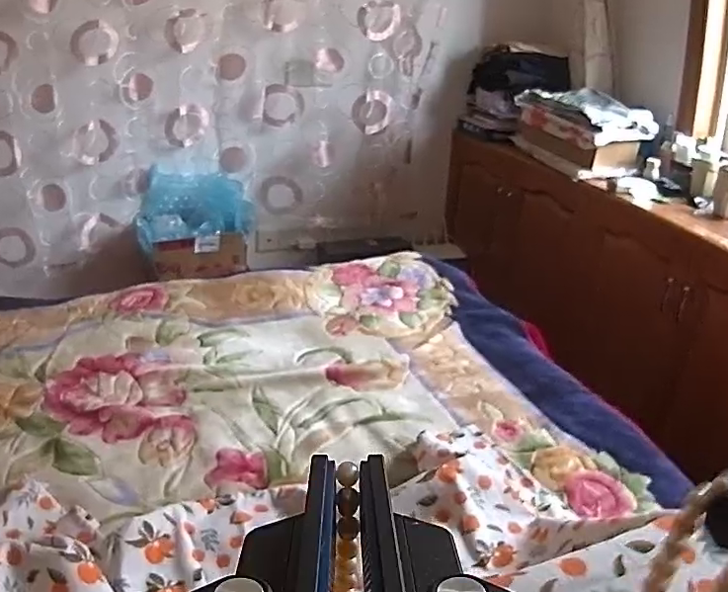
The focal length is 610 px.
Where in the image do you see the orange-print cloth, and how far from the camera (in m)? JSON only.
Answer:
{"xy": [605, 578], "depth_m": 0.386}

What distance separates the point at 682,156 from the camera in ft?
5.533

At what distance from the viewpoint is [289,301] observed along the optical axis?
1.348m

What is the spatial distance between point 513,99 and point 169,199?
1.219 m

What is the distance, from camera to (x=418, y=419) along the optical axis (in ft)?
3.320

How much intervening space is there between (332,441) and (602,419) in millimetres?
493

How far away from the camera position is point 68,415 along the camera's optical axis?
937mm

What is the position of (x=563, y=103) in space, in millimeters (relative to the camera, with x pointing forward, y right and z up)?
(1692, 597, 579)

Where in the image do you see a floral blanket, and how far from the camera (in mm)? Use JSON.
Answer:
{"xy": [171, 382], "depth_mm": 1057}

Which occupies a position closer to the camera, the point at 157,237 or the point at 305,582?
the point at 305,582

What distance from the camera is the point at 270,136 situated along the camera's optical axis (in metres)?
2.001

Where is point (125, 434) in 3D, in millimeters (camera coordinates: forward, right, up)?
(909, -383, -221)

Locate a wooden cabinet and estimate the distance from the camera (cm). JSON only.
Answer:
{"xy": [694, 294], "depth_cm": 136.1}

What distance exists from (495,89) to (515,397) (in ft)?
4.499

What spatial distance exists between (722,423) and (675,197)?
0.677 m

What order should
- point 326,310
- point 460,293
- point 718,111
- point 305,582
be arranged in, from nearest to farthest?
1. point 305,582
2. point 326,310
3. point 460,293
4. point 718,111

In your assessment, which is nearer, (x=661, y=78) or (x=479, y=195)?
(x=661, y=78)

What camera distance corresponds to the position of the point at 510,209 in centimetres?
203.0

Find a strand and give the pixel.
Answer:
(670, 563)

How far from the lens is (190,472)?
2.767 ft

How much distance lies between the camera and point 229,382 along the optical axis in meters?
1.070
